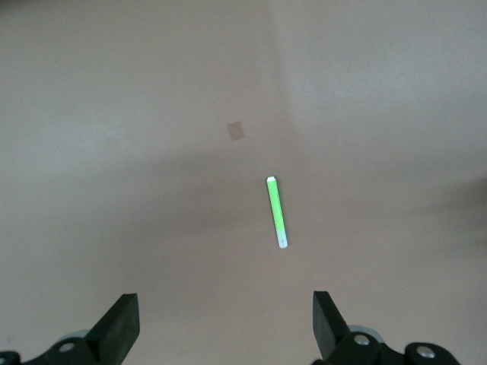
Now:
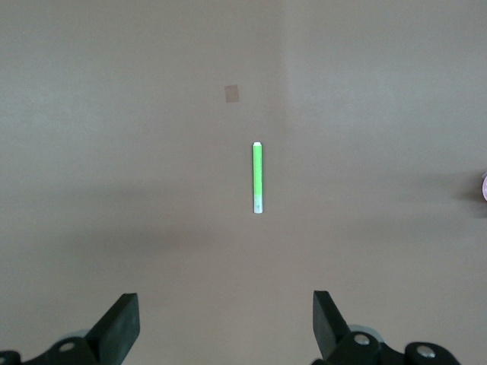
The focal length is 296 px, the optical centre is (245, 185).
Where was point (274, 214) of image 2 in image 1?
[300, 245]
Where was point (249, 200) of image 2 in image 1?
[273, 235]
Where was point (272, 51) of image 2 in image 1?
[271, 78]
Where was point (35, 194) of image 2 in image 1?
[72, 254]
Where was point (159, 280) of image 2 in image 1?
[198, 319]
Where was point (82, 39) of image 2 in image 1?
[82, 105]
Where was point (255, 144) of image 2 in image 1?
[268, 179]
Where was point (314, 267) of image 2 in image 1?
[352, 292]
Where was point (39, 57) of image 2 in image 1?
[49, 130]
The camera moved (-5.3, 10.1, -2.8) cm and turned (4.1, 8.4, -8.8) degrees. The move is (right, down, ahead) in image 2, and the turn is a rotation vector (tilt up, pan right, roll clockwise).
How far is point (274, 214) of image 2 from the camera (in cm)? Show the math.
Same point in image 1: (300, 245)
Lens distortion: small
With the camera's turn undone = (300, 245) rotated by (-4.1, -8.4, 8.8) degrees = (245, 271)
Disparity in y = 271 - 214 = 57 px
Pixels from centre = 271 - 185 = 86 px
Depth = (focal length * move down - pixels from centre * move ahead) / disparity = (296 * 10.1 - 86 * (-2.8)) / 57 = (2989.6 - (-240.8)) / 57 = 3230.4 / 57 = 56.7 cm
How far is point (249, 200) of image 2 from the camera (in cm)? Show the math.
Same point in image 1: (273, 235)
Lens distortion: small
With the camera's turn undone = (273, 235) rotated by (-4.1, -8.4, 8.8) degrees = (220, 257)
Disparity in y = 257 - 200 = 57 px
Pixels from centre = 257 - 185 = 72 px
Depth = (focal length * move down - pixels from centre * move ahead) / disparity = (296 * 10.1 - 72 * (-2.8)) / 57 = (2989.6 - (-201.6)) / 57 = 3191.2 / 57 = 56.0 cm
